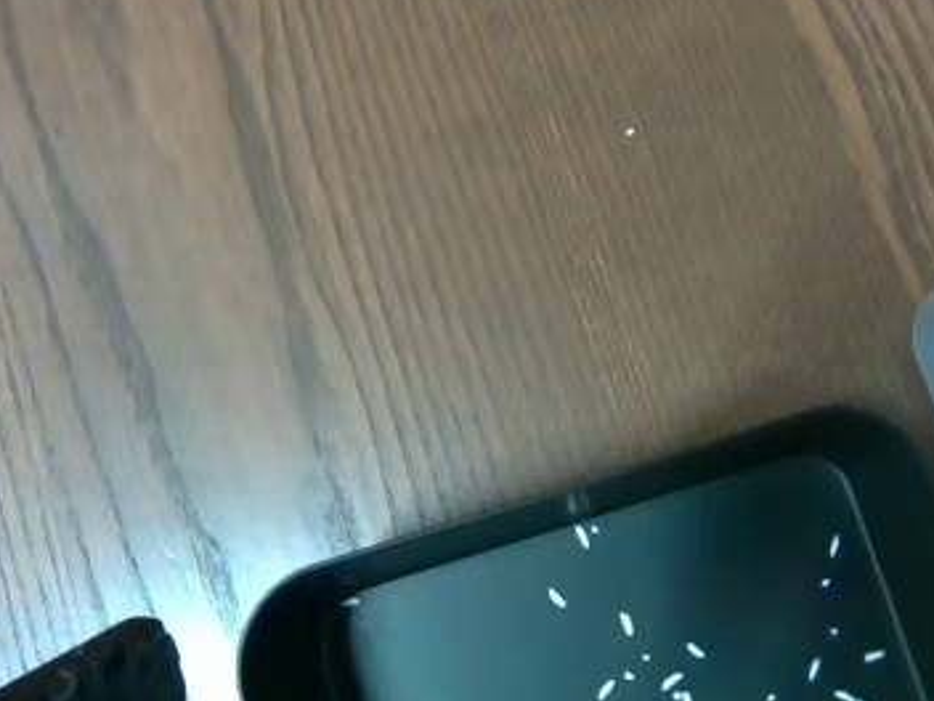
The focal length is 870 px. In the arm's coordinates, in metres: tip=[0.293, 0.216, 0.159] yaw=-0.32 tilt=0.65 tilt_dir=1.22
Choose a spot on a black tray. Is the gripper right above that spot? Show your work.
Black tray: at (417, 635)
Where the gripper would land: (556, 580)
Offset right in the picture ≈ -0.042 m
Offset up in the picture ≈ -0.016 m
Picture right, in the arm's axes = (cos(yaw), sin(yaw)) = (cos(-0.32), sin(-0.32)) = (0.949, -0.315)
Picture up, in the arm's axes = (-sin(yaw), cos(yaw)) = (0.315, 0.949)
Move = offset right × picture right + offset up × picture up = -0.042 × (0.949, -0.315) + (-0.016) × (0.315, 0.949) = (-0.045, -0.002) m
New position = tip + move = (0.293, 0.216) + (-0.045, -0.002) = (0.248, 0.214) m
Length of the move = √((-0.045)² + (-0.002)²) = 0.045 m
Lined up (within 0.02 m)? 0.045 ≥ 0.02, so no
